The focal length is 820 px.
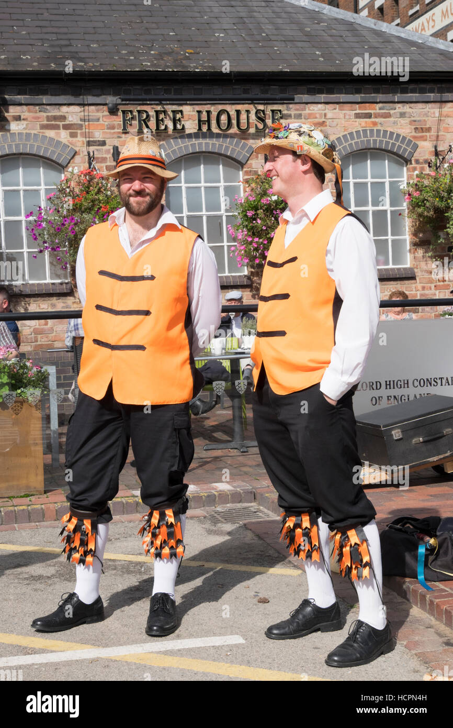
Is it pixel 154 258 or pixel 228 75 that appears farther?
pixel 228 75

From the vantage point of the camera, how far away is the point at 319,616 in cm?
349

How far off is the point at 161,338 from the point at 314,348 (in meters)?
0.70

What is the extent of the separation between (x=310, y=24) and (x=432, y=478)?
12.4m

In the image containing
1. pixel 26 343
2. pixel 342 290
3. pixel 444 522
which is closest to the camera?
pixel 342 290

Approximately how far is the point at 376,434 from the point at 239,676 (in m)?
3.22

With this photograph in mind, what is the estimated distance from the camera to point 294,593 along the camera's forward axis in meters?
4.00

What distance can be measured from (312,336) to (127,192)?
1.07 m

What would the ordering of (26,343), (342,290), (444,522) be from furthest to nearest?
1. (26,343)
2. (444,522)
3. (342,290)

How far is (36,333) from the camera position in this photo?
13281mm

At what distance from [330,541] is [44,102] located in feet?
37.8

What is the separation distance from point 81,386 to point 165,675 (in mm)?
1275

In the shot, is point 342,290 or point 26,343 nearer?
point 342,290

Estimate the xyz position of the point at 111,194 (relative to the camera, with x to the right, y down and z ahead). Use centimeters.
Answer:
(-191, -283, 1361)

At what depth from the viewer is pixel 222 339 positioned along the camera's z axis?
8375mm

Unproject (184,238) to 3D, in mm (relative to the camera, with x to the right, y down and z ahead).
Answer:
(-182, -551, 3584)

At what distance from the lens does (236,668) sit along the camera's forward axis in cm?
313

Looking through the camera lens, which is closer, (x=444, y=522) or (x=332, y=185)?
(x=444, y=522)

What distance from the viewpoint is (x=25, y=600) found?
3.98 meters

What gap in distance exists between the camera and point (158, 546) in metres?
3.60

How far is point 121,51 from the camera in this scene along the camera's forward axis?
1427 centimetres

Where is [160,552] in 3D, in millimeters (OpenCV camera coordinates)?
(-291, 833, 3623)

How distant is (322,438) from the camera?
3156 mm
